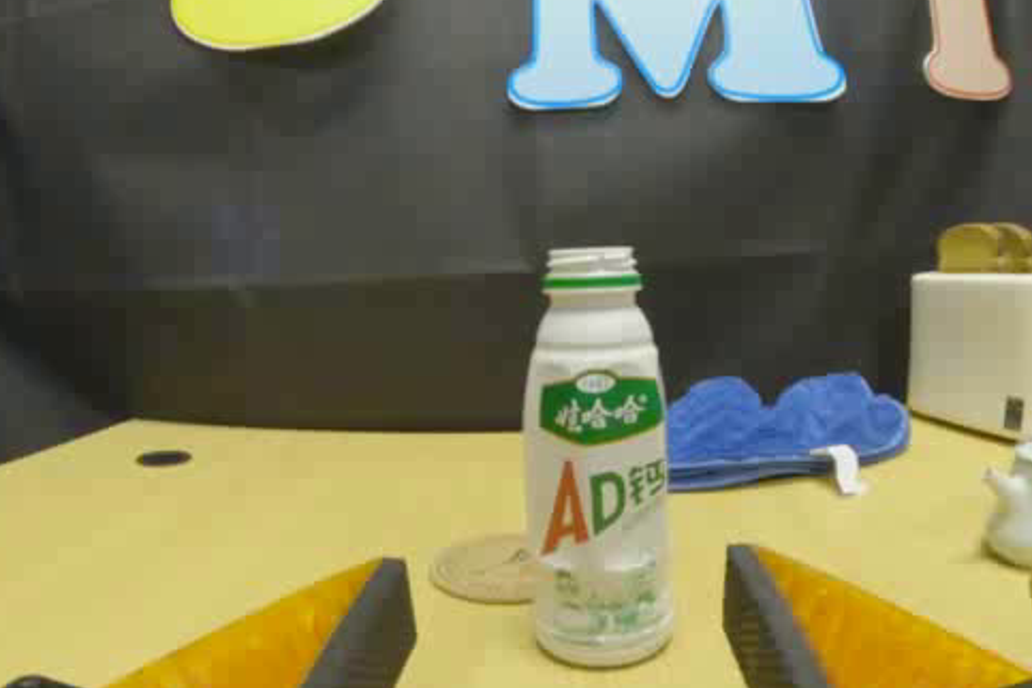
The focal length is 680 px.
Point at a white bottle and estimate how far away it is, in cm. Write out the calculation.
Location: (597, 392)
Edge pixels: (525, 459), (666, 454)
Span in the image = sqrt((666 - 525)**2 + (459 - 454)**2) = 141 px
Real span ~ 5.4 cm
Depth = focal length * real span / span in the image = 680 * 5.4 / 141 = 26.0 cm
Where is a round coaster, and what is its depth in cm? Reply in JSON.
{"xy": [481, 569], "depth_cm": 35.8}
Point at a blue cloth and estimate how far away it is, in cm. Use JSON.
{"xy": [738, 441], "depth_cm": 48.7}
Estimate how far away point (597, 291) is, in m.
0.254
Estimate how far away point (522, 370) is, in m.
0.667
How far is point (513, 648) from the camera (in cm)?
27.5
